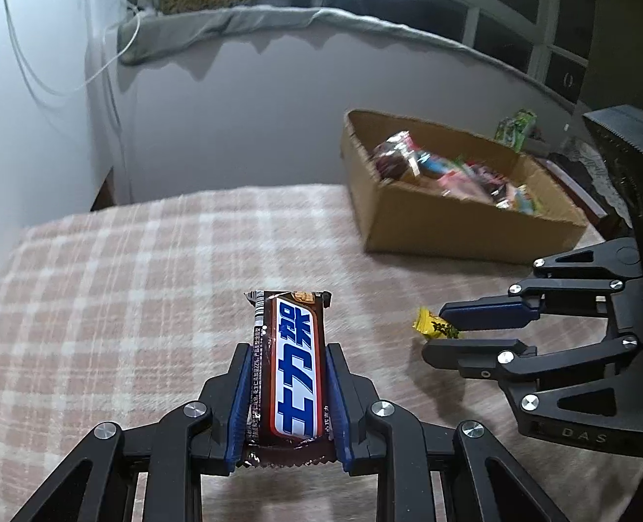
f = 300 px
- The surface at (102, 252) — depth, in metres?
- Approximately 0.199 metres.
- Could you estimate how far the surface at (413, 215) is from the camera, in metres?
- About 0.206 metres.
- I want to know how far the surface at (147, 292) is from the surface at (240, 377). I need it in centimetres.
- Close to 12.8 centimetres.
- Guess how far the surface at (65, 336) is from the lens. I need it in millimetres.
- That's 143 millimetres.
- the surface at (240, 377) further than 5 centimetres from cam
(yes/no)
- yes
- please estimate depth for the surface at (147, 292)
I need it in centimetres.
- It's 18.1 centimetres away.
